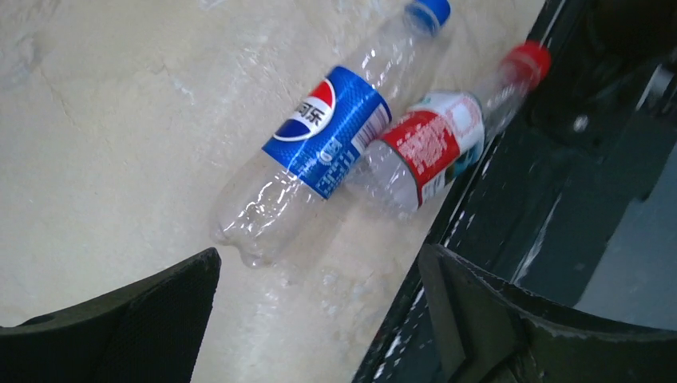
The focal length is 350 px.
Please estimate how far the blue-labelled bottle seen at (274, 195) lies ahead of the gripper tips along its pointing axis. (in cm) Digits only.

6.6

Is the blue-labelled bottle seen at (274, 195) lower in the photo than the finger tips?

No

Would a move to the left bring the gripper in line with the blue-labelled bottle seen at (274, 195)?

Yes

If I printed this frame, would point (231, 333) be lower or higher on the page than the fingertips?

Lower

